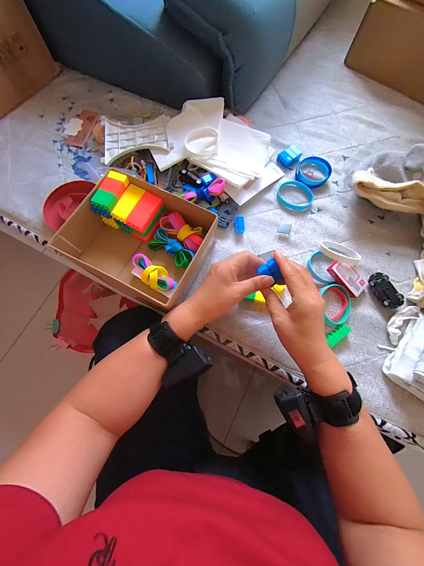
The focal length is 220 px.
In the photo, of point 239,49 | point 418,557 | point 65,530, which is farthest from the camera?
point 239,49

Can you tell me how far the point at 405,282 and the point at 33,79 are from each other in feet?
3.080

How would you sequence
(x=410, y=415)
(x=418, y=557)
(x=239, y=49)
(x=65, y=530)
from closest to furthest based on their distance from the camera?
(x=65, y=530)
(x=418, y=557)
(x=410, y=415)
(x=239, y=49)

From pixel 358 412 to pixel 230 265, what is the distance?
0.773 feet

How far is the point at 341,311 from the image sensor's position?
1.286ft

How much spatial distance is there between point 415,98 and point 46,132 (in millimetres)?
896

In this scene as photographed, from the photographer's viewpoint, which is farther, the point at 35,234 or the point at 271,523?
the point at 35,234

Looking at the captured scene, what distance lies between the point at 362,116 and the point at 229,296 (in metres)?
0.581

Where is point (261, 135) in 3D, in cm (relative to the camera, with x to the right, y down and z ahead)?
(10.3, -30.7, 46.3)

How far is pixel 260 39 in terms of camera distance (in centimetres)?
41.5

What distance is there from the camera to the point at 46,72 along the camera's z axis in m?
0.558

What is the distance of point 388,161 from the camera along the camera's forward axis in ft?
1.436

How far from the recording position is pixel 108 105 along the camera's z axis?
54.5 centimetres

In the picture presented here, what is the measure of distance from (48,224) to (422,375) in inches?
25.56

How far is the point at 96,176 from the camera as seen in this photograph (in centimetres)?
39.5

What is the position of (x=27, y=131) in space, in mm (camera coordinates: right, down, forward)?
(-423, -348, 513)

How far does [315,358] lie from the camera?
0.271 meters

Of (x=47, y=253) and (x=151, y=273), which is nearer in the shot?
(x=151, y=273)

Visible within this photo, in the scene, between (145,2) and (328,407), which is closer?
(328,407)

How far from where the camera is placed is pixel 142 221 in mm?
376

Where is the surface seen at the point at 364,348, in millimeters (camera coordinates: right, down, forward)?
(256, 110, 376)

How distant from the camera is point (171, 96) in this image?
490 mm

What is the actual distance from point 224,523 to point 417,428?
12.64 inches
